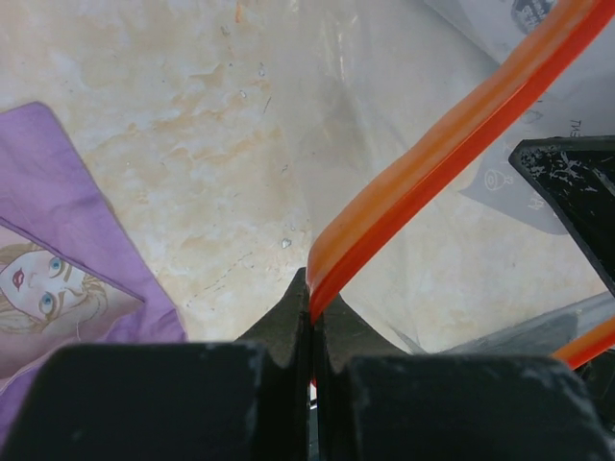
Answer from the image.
Prompt: Which one is deeper in the image, the surface at (x=17, y=155) or the surface at (x=410, y=45)?
Response: The surface at (x=410, y=45)

Prompt: Which is farther away in this picture, the surface at (x=543, y=429) or the surface at (x=149, y=330)?
Response: The surface at (x=149, y=330)

Prompt: Distance from the surface at (x=289, y=34) to the surface at (x=410, y=45)?
Response: Roughly 12.6 centimeters

Prompt: How far into the scene is the surface at (x=289, y=34), counting from the camera?
Response: Roughly 30.7 centimeters

Prompt: Guess how far the surface at (x=68, y=82) is from the lens.
Response: Roughly 24.8 centimeters

Prompt: Please report the distance between the lens and the surface at (x=185, y=203).
Response: Roughly 29.2 centimeters

